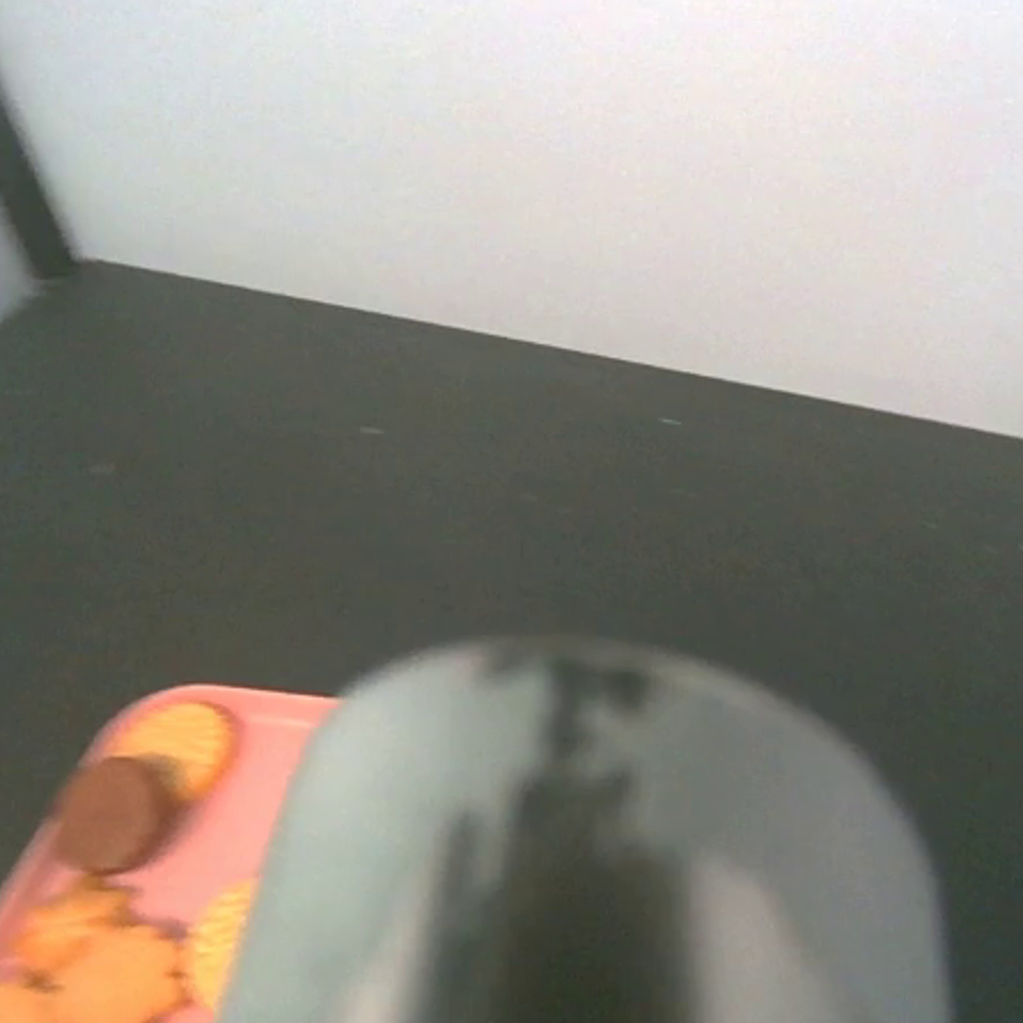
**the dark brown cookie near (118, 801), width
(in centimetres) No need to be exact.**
5 centimetres

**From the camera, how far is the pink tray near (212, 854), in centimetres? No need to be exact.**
38 centimetres

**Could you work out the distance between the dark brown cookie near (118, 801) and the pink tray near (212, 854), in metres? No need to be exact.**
0.04 metres

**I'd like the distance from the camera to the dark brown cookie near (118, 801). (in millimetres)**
374 millimetres

